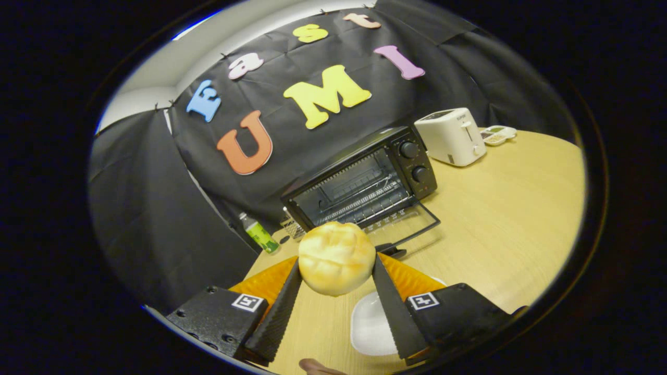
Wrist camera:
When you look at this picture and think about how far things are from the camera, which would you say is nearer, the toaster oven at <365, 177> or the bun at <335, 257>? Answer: The bun
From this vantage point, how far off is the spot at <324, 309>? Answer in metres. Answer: 0.231 metres
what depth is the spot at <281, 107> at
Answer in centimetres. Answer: 71.0 centimetres
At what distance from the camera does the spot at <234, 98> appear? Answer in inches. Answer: 27.3 inches
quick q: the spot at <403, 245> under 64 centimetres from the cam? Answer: Yes
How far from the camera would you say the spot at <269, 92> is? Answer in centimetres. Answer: 69.2 centimetres
